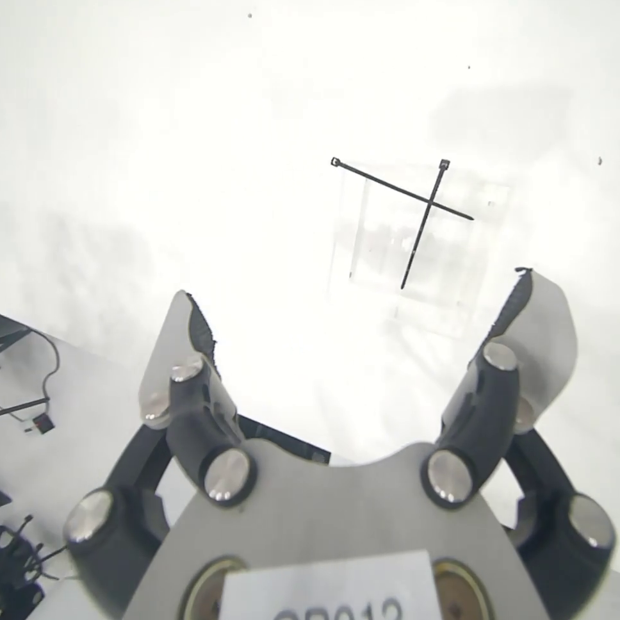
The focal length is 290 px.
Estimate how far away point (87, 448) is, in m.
2.053
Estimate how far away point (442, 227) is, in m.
0.200
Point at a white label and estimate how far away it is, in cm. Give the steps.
Pixel: (335, 595)
Edges: (222, 590), (435, 590)
Size in pixels = 435 - 222 = 213 px
Actual size ≈ 3.3 cm
Distance from the camera = focal length * actual size / size in pixels = 290 * 3.3 / 213 = 4.5 cm
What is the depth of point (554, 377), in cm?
7.4
